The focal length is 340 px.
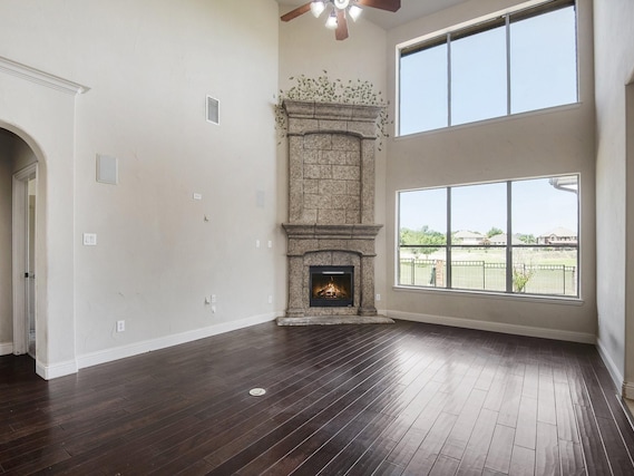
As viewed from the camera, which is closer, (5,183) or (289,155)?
(5,183)

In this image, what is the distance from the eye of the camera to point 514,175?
5.13 metres

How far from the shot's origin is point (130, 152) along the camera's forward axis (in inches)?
150

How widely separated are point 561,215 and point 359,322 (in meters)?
3.30

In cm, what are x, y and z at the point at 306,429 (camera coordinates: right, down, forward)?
(-7, 132, 232)

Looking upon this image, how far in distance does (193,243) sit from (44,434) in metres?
2.61

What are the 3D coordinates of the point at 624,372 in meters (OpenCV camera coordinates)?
(2.59, 1.14, 2.96)

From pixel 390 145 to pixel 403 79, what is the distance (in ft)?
4.08

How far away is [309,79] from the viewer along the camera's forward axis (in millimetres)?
5901

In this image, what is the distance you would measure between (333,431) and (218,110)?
4.34 meters

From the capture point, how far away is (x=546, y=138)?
492 centimetres

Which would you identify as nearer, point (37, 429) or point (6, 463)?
point (6, 463)

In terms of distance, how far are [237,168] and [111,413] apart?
3.56 m

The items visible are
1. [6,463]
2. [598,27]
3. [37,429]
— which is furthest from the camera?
[598,27]

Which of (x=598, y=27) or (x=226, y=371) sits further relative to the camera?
(x=598, y=27)

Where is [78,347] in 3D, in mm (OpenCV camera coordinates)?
(-2439, 1115, 3342)

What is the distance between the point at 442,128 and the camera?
18.7ft

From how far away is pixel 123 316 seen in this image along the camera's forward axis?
371cm

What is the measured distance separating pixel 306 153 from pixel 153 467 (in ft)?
16.2

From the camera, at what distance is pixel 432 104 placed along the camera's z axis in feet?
19.4

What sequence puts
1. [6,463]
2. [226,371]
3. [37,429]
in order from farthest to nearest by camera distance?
1. [226,371]
2. [37,429]
3. [6,463]

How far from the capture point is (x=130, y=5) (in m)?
3.79

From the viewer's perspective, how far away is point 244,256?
17.2ft
